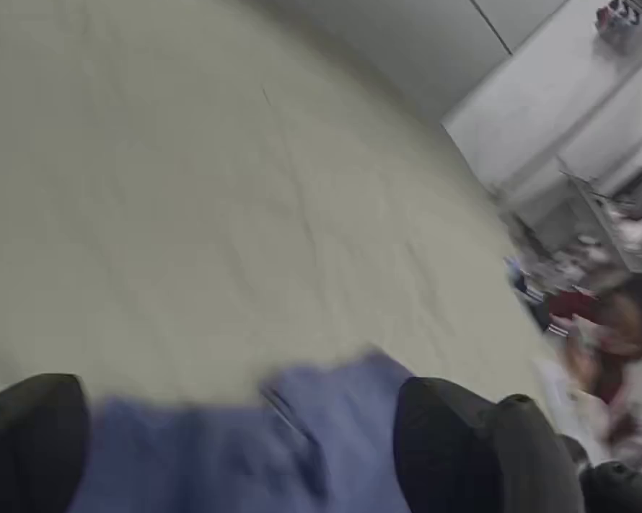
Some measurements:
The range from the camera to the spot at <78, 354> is 18 cm.
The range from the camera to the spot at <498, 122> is 240 cm.
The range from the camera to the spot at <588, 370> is 91 cm.
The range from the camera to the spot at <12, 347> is 15 cm.
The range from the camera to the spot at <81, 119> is 24 cm.
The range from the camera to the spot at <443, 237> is 68 cm.
